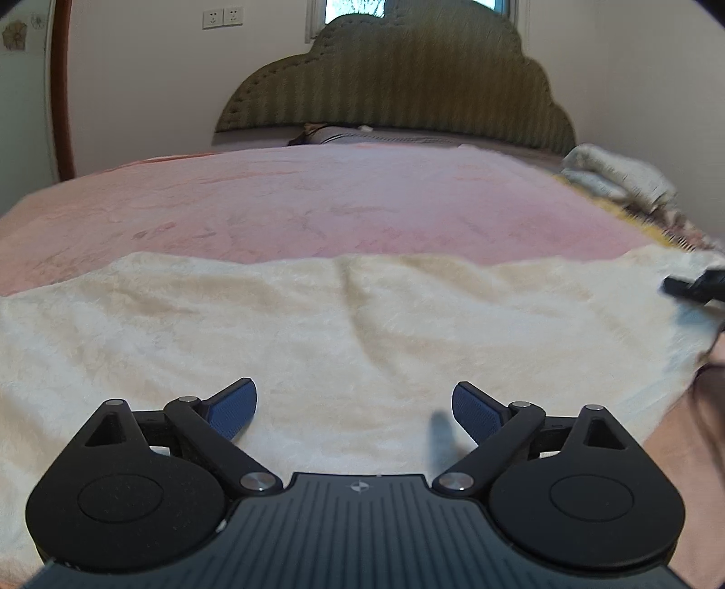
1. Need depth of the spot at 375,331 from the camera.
~197 millimetres
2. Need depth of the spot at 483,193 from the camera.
~484 millimetres
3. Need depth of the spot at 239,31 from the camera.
~1032 millimetres
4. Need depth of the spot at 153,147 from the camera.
~1205 millimetres
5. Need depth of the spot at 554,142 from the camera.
~1725 millimetres
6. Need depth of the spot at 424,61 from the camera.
~1283 millimetres
